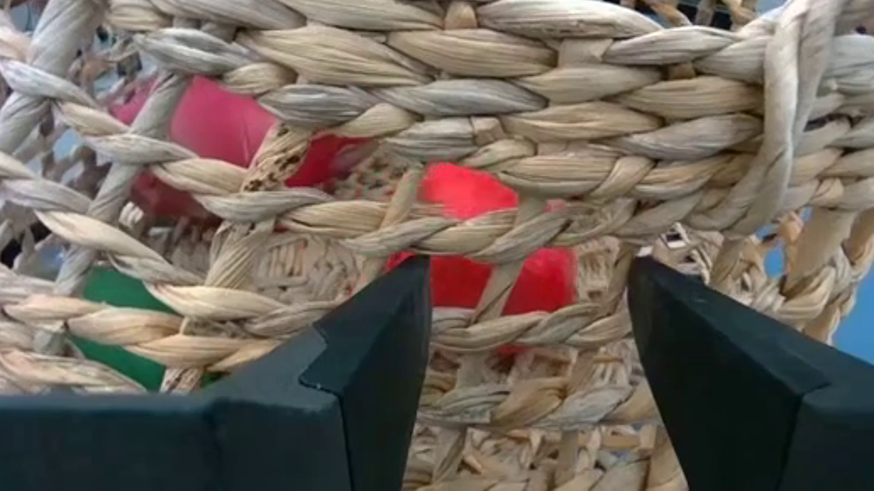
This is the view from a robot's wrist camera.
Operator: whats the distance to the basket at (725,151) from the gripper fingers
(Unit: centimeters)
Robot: 4.6 cm
